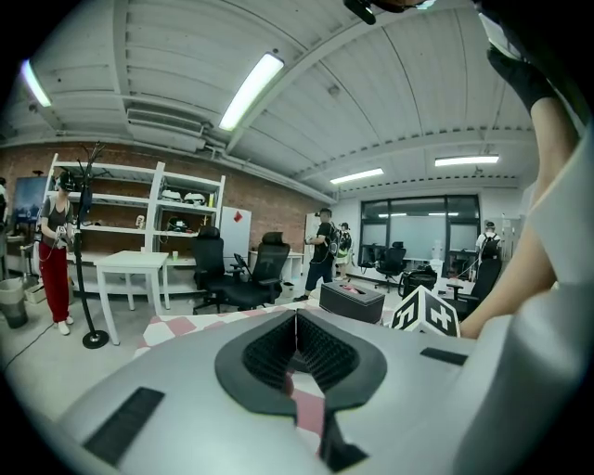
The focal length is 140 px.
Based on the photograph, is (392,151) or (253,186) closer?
(392,151)

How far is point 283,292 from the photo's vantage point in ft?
8.400

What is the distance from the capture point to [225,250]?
7.105 feet

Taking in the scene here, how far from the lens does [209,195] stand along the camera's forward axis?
238.4 cm

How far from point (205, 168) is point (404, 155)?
4.021 metres

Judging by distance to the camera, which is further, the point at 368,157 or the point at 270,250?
the point at 368,157

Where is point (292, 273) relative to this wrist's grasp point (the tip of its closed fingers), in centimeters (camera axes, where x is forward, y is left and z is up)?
(331.4, 12.3, -79.7)

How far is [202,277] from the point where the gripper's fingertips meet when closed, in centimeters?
184.0

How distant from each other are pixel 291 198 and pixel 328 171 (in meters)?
1.325

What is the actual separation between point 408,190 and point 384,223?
4.026ft

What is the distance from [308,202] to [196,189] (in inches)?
123.63

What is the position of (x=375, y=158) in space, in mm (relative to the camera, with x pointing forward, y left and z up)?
(2234, -1474, 1536)

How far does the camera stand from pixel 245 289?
1465 millimetres

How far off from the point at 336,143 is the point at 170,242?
11.256ft

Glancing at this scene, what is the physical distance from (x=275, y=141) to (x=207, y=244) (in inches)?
85.50

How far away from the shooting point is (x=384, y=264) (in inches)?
137.63

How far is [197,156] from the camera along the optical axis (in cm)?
211.2

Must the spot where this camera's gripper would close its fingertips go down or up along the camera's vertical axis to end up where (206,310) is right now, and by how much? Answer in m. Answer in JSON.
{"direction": "down", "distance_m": 0.947}

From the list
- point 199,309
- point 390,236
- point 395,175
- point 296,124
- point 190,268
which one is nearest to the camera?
point 199,309

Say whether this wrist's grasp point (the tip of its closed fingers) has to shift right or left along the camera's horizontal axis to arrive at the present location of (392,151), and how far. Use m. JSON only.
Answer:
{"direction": "right", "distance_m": 1.650}

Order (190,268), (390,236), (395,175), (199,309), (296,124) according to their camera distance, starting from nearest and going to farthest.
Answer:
(199,309), (296,124), (190,268), (395,175), (390,236)

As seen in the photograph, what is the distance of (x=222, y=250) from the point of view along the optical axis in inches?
77.75

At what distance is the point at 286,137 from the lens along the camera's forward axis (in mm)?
2241

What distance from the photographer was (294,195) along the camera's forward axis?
156.56 inches

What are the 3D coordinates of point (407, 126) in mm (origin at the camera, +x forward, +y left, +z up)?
(1472, -1707, 1745)

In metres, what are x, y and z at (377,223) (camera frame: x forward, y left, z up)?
(4.108, -2.549, 0.515)

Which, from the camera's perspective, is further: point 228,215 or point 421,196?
point 421,196
